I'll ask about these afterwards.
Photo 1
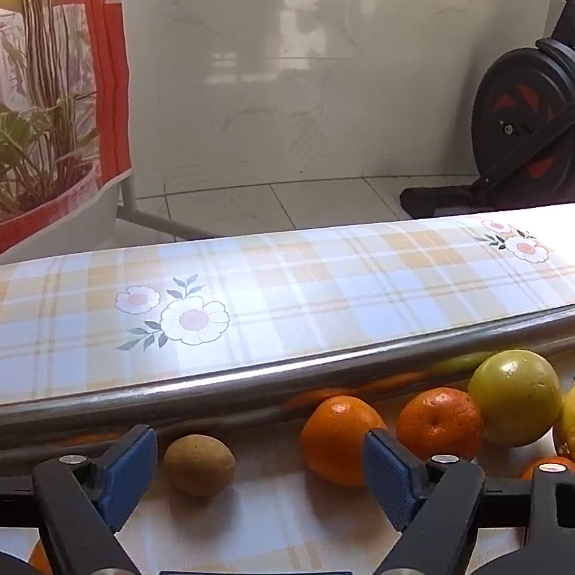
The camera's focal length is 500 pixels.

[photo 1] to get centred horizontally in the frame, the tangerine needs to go left.
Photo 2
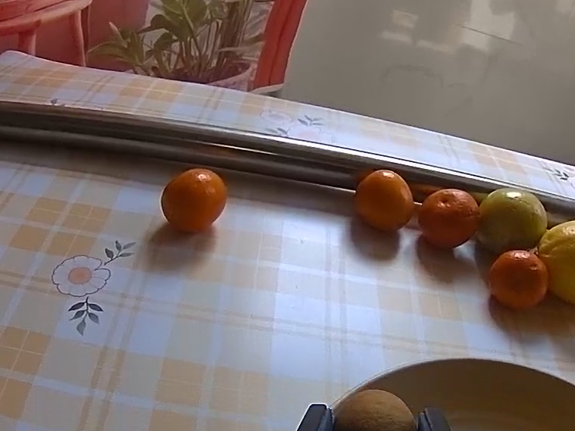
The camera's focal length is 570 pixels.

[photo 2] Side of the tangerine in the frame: left.
